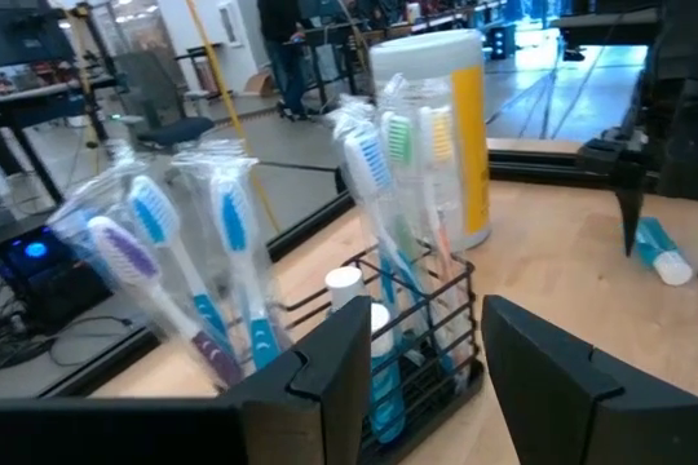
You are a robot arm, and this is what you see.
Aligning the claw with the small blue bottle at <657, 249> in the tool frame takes 231 millimetres right and 82 millimetres down.
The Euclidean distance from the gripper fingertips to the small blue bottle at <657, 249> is 349 millimetres.
